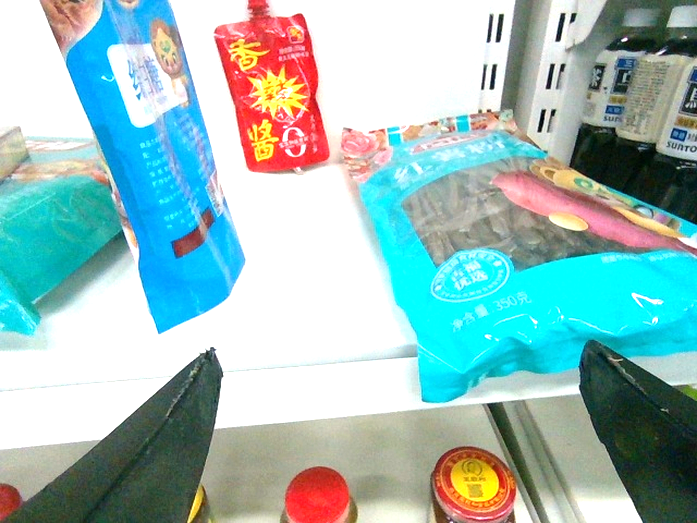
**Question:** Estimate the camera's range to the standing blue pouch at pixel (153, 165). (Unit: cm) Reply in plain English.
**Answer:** About 20.7 centimetres.

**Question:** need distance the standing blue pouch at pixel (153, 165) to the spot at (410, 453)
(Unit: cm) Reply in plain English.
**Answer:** approx 44.4 centimetres

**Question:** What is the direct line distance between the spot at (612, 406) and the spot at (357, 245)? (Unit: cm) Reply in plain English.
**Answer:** Roughly 24.8 centimetres in a straight line.

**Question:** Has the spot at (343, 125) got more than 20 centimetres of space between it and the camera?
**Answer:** yep

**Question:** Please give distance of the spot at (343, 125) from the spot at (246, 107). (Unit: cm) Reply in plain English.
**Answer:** About 10.7 centimetres apart.

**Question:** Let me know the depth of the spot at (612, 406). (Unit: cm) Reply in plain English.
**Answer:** The camera is 8.8 centimetres from the spot at (612, 406).

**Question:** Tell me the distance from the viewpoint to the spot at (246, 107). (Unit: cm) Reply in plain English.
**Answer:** Estimated at 45.8 centimetres.

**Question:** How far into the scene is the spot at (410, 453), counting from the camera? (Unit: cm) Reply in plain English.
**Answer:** 52.4 centimetres.

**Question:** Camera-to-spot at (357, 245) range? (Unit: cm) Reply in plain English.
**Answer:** Looks like 32.6 centimetres.

